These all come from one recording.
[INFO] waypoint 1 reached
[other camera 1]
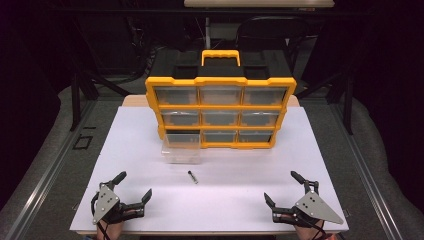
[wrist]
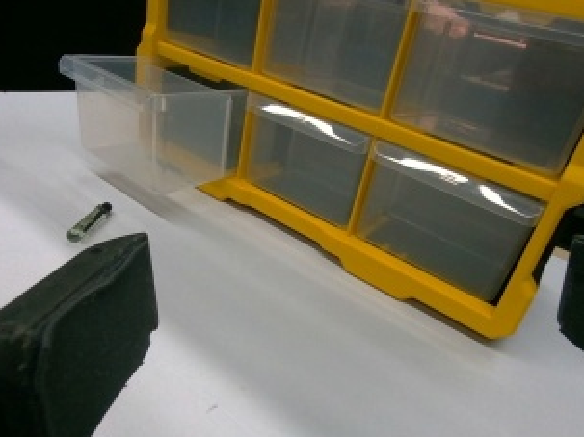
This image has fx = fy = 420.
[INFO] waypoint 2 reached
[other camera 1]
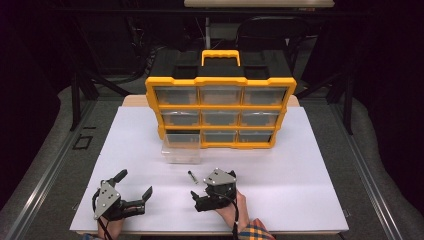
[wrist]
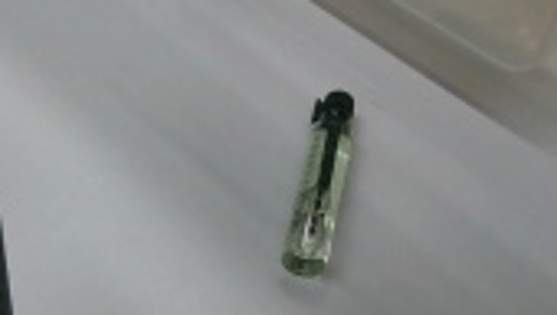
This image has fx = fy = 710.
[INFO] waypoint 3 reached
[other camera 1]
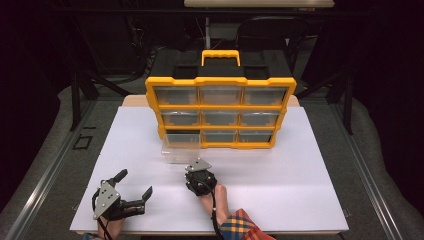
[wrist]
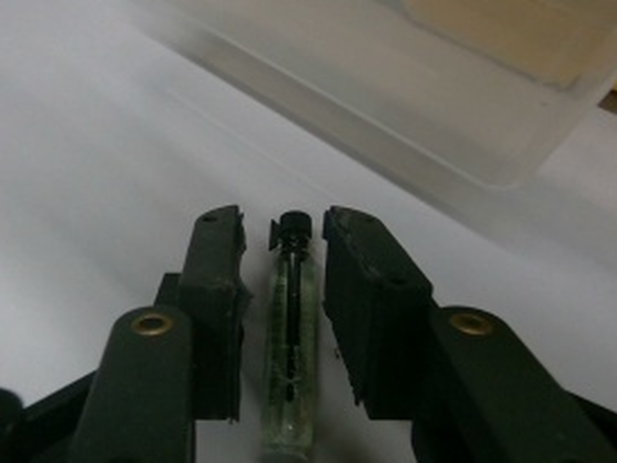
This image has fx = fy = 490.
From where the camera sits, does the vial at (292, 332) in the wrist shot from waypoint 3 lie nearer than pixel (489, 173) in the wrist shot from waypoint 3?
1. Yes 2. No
1.
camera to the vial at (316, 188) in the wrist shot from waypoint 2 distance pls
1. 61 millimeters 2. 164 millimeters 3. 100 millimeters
2.
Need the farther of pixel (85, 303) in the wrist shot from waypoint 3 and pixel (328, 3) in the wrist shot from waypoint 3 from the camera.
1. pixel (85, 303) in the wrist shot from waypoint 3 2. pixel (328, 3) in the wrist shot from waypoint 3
2.
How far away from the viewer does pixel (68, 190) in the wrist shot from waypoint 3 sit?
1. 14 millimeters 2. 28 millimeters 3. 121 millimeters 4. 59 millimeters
3.
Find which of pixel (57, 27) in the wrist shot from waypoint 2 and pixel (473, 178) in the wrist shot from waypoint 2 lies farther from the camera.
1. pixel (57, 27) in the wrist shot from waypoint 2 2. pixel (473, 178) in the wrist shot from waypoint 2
1.
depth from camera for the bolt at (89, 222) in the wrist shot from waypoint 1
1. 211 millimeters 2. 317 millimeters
2.
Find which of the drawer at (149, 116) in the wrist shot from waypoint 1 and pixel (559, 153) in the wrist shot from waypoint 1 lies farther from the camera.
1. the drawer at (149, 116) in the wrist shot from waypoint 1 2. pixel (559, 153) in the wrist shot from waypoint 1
1.
